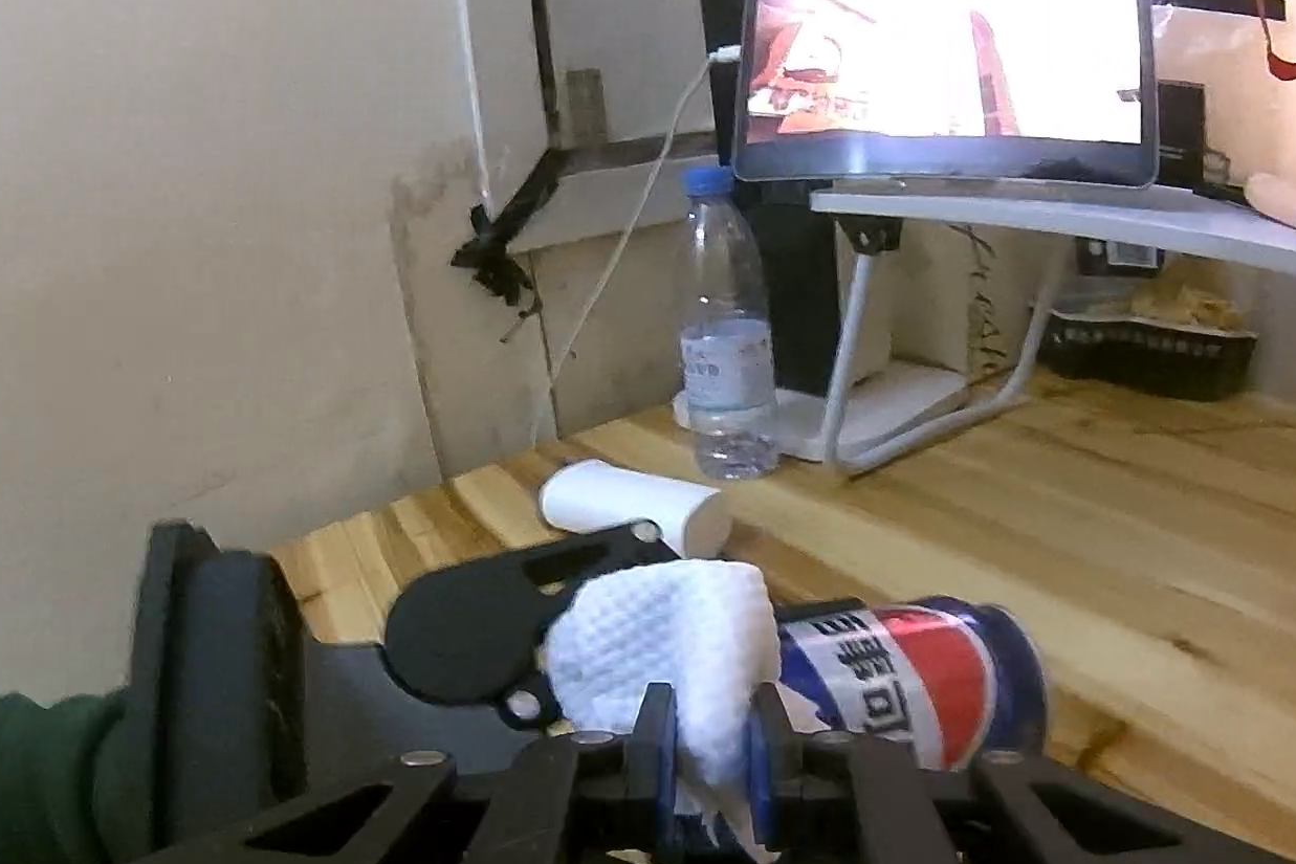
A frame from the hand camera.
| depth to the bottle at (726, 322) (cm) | 52.3 |
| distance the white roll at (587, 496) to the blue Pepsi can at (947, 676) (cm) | 34.4 |
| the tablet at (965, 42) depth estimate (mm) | 343 |
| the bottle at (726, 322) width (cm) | 6.0 |
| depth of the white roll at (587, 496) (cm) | 49.7 |
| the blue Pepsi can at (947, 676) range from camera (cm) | 18.7 |
